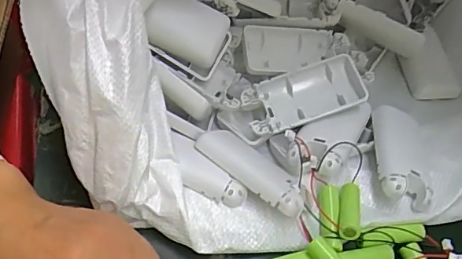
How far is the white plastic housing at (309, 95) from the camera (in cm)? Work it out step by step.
Endpoints: (249, 123), (363, 82)
Real size ≈ 9.8 cm
Apparent size = √((363 − 249)² + (123 − 82)²) = 121 px
Focal length ≈ 460 px
Distance = focal length × real size / apparent size = 460 × 9.8 / 121 = 37.3 cm
